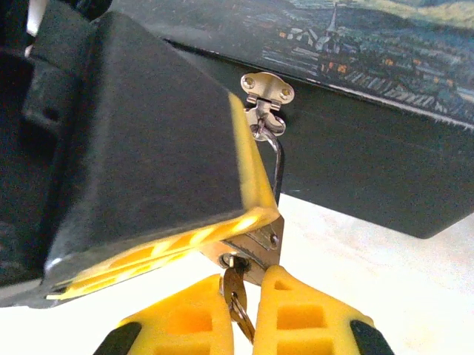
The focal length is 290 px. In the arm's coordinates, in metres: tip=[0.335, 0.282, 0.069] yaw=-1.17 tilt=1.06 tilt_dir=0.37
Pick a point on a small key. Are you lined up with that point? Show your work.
Small key: pixel (235, 292)
Going straight down, the gripper lands at: (239, 290)
Error right in the picture ≈ -0.002 m
Error up in the picture ≈ -0.005 m
Picture right, in the arm's axes = (cos(yaw), sin(yaw)) = (cos(-1.17), sin(-1.17)) = (0.390, -0.921)
Picture up, in the arm's axes = (-sin(yaw), cos(yaw)) = (0.921, 0.390)
Move = error right × picture right + error up × picture up = -0.002 × (0.390, -0.921) + (-0.005) × (0.921, 0.390) = (-0.005, 0.000) m
Target = tip + move = (0.335, 0.282) + (-0.005, 0.000) = (0.330, 0.282) m
Length of the move = √((-0.005)² + 0.000²) = 0.005 m
Lined up (within 0.02 m)? 0.005 < 0.02, so yes
